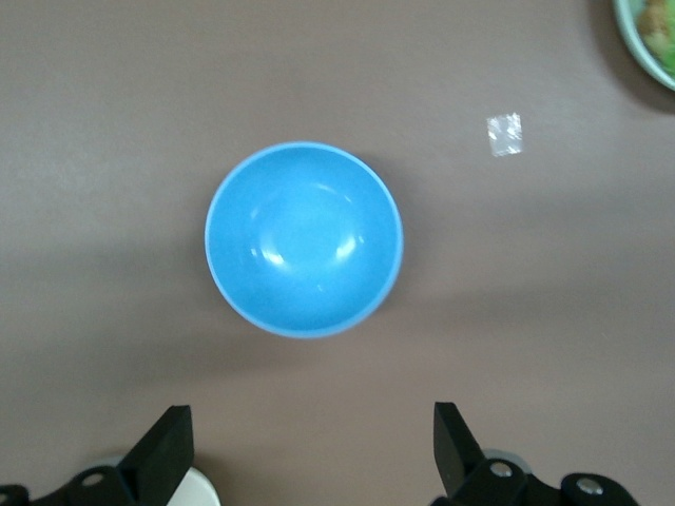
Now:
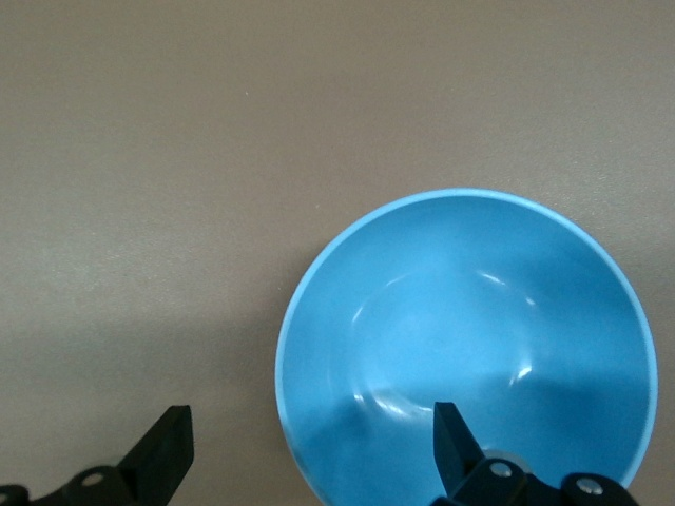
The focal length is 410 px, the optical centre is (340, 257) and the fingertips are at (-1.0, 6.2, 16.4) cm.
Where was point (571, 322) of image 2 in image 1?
[366, 212]
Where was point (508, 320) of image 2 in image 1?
[340, 213]
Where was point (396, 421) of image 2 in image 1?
[281, 271]
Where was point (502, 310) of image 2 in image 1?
[336, 207]
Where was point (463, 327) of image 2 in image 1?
[316, 218]
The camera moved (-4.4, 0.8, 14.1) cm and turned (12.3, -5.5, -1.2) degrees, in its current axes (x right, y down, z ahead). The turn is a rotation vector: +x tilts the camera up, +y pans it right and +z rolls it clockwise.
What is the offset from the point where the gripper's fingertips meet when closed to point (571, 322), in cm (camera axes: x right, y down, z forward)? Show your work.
Same point in image 1: (366, 212)
Lens distortion: small
Corrected for the turn = (366, 212) rotated by (-12.3, 5.5, 1.2) degrees = (406, 301)
Shift in x = 406 − 571 = -165 px
Pixels from centre = 406 − 340 = 66 px
Depth = (focal length × move right − pixels from centre × move ahead) ÷ shift = (410 × (-4.4) − 66 × 14.1) ÷ (-165) = (-1804 − 930.6) ÷ (-165) = -2734.6 ÷ (-165) = 16.6 cm
Right of the camera = (x − centre x) × depth ÷ focal length = (571 − 340) × 16.6 ÷ 410 = 9.4 cm
Down from the camera = (y − centre y) × depth ÷ focal length = (322 − 257) × 16.6 ÷ 410 = 2.6 cm
Offset = (right, down, depth) − fingertips = (9.4, 2.6, 16.6) − (-1.0, 6.2, 16.4) = (10.4, -3.6, 0.2) cm
Between the fingers? no
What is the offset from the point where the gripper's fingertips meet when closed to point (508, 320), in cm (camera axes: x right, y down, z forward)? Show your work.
Same point in image 1: (340, 213)
Lens distortion: small
Corrected for the turn = (340, 213) rotated by (-12.3, 5.5, 1.2) degrees = (380, 302)
Shift in x = 380 − 508 = -128 px
Pixels from centre = 380 − 340 = 40 px
Depth = (focal length × move right − pixels from centre × move ahead) ÷ shift = (410 × (-4.4) − 40 × 14.1) ÷ (-128) = (-1804 − 564) ÷ (-128) = -2368 ÷ (-128) = 18.5 cm
Right of the camera = (x − centre x) × depth ÷ focal length = (508 − 340) × 18.5 ÷ 410 = 7.6 cm
Down from the camera = (y − centre y) × depth ÷ focal length = (320 − 257) × 18.5 ÷ 410 = 2.8 cm
Offset = (right, down, depth) − fingertips = (7.6, 2.8, 18.5) − (-1.0, 6.2, 16.4) = (8.6, -3.4, 2.1) cm
Between the fingers? no
